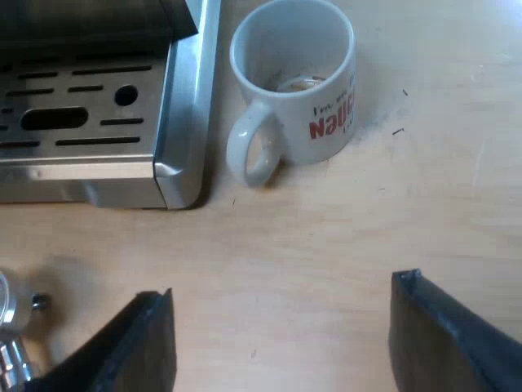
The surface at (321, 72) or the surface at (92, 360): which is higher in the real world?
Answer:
the surface at (92, 360)
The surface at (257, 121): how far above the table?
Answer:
~3.3 inches
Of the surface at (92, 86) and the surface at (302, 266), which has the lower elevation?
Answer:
the surface at (302, 266)
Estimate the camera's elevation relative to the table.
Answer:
~14.0 inches
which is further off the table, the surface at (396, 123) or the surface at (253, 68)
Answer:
the surface at (253, 68)
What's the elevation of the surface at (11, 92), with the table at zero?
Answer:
~2.3 inches
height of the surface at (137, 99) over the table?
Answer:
~2.3 inches
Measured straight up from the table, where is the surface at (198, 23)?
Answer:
~2.2 inches
